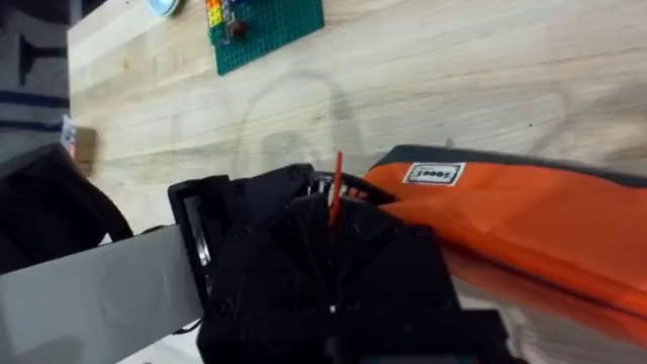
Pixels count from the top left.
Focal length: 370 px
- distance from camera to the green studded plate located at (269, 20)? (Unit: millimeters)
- 386 millimeters.
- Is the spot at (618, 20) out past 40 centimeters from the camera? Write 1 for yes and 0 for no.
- 0
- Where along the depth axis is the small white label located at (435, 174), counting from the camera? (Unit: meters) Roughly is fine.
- 0.23 meters.
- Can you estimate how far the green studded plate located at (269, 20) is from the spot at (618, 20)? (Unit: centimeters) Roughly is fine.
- 30 centimeters.
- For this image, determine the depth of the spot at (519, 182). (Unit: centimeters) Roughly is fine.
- 21 centimeters.
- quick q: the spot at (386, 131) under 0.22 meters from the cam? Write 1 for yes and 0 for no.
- 0
